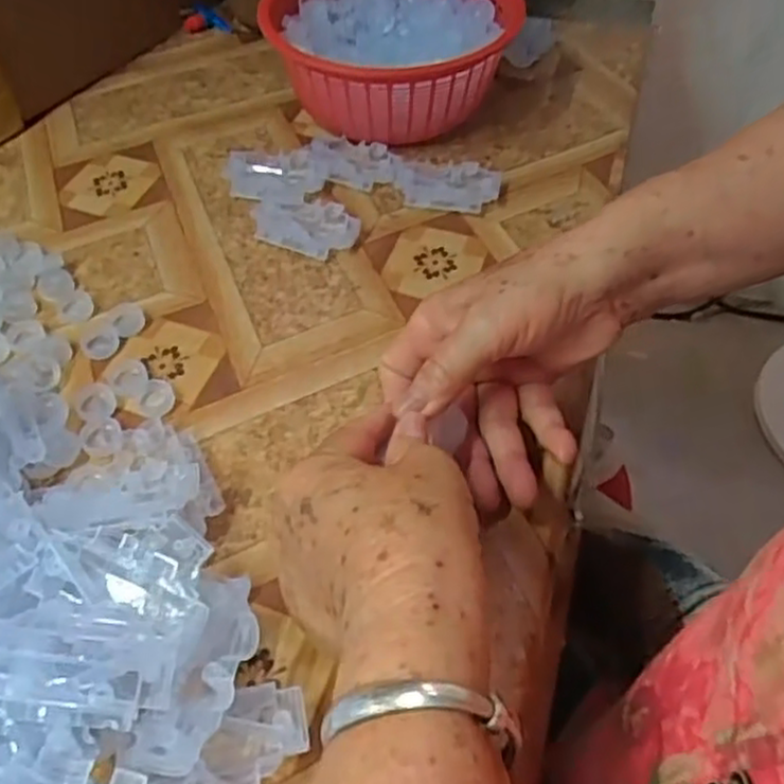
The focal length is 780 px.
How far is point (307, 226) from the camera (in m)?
0.498
